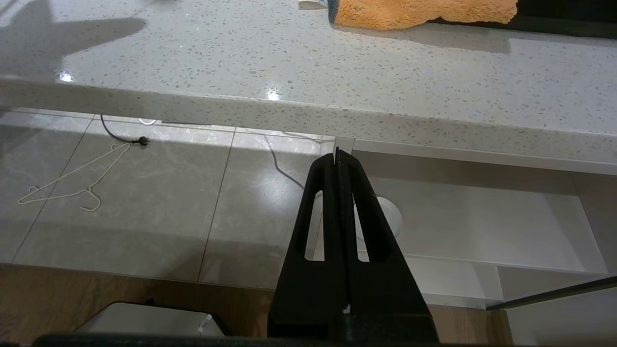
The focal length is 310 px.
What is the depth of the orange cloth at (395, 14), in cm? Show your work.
Actual span: about 17.2 cm
Opposite edges: (329, 14), (515, 14)
Span in the image = 515 - 329 = 186 px
Depth = focal length * actual span / span in the image = 310 * 17.2 / 186 = 28.7 cm
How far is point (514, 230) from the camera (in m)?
0.592
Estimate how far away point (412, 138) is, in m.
0.276
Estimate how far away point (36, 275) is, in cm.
101.8
